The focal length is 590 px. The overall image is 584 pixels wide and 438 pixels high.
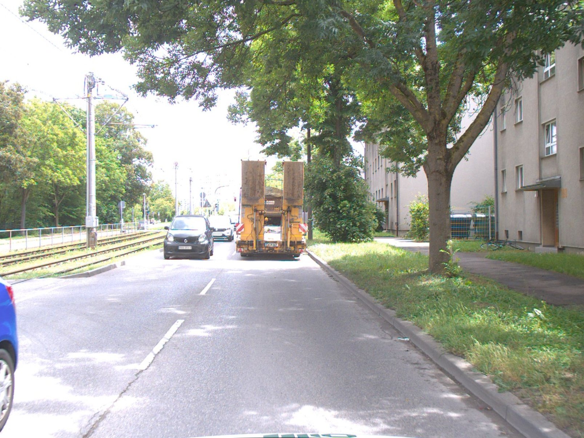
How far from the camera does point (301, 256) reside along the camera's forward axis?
75.0 ft

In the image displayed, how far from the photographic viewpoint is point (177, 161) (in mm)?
70944

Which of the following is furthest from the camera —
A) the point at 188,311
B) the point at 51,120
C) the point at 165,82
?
the point at 51,120

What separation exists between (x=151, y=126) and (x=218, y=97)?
50.0ft

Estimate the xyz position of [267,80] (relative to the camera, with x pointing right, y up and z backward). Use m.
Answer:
(-0.72, 3.89, -17.35)

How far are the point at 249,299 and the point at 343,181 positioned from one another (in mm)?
18587

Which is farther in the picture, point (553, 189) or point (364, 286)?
point (553, 189)

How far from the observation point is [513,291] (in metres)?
10.5

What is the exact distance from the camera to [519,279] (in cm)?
1356

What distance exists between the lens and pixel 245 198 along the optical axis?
2058 cm

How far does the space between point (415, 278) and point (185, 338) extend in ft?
20.4

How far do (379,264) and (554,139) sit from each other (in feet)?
36.7

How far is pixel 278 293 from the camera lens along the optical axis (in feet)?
39.6

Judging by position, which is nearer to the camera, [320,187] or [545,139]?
[545,139]

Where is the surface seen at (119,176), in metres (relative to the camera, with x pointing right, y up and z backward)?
(-21.60, 5.14, -73.38)

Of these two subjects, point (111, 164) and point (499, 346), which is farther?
point (111, 164)

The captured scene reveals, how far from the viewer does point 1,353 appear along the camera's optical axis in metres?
3.97

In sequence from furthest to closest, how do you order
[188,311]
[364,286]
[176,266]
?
1. [176,266]
2. [364,286]
3. [188,311]

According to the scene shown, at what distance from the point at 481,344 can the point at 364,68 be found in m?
5.64

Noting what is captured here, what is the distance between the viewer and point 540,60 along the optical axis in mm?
5775

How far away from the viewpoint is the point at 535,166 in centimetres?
2372

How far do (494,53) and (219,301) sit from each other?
6.84 m

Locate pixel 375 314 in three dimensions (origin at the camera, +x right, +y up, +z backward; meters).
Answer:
(1.36, -1.47, -9.58)
